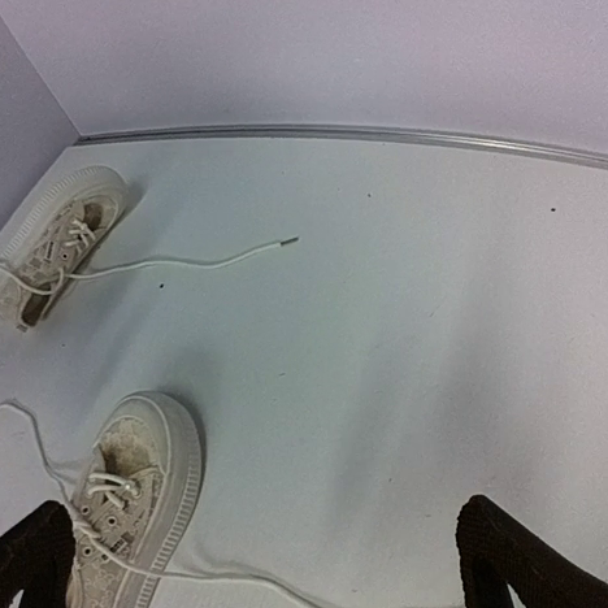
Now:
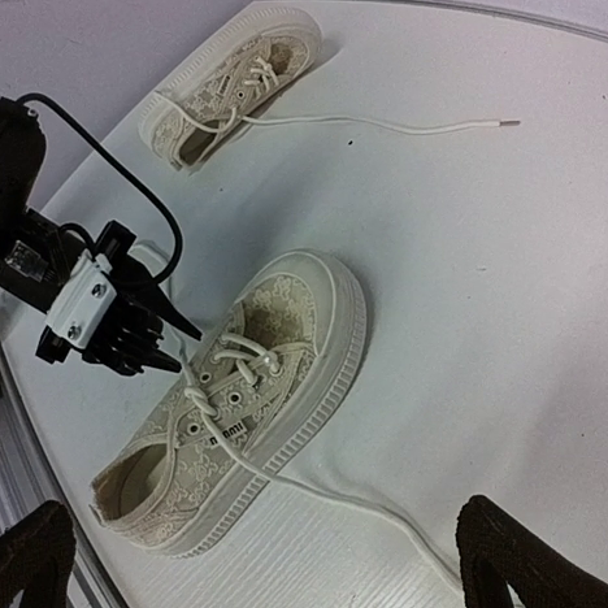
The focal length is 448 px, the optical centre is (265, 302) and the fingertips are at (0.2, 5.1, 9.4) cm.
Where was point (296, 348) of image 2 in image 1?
[147, 473]
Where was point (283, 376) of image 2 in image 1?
[143, 496]
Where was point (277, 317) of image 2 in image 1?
[128, 451]
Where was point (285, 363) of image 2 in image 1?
[142, 486]
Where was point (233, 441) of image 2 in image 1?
[119, 553]
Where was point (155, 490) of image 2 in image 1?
[72, 605]
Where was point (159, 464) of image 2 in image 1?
[70, 585]
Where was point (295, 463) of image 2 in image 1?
[175, 559]
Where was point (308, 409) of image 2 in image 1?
[170, 516]
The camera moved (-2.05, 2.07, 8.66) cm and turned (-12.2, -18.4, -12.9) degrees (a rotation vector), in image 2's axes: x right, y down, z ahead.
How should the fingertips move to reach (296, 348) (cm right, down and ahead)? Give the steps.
Same point in image 1: (147, 473)
Lens distortion: too large to triangulate
Depth ≈ 27.7 cm
Right of the camera = (x - centre x) · depth / focal length = (296 - 265) · 27.7 / 448 = 1.9 cm
Down from the camera = (y - centre y) · depth / focal length = (348 - 302) · 27.7 / 448 = 2.8 cm
From the fingertips = (right, down, depth) - fingertips = (1.9, 2.8, 27.7) - (0.2, 5.1, 9.4) = (1.7, -2.3, 18.3) cm
Between the fingers? no
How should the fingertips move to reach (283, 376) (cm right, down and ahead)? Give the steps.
Same point in image 1: (143, 496)
Lens distortion: too large to triangulate
Depth ≈ 27.4 cm
Right of the camera = (x - centre x) · depth / focal length = (283 - 265) · 27.4 / 448 = 1.1 cm
Down from the camera = (y - centre y) · depth / focal length = (376 - 302) · 27.4 / 448 = 4.5 cm
From the fingertips = (right, down, depth) - fingertips = (1.1, 4.5, 27.4) - (0.2, 5.1, 9.4) = (0.9, -0.6, 18.0) cm
Between the fingers? no
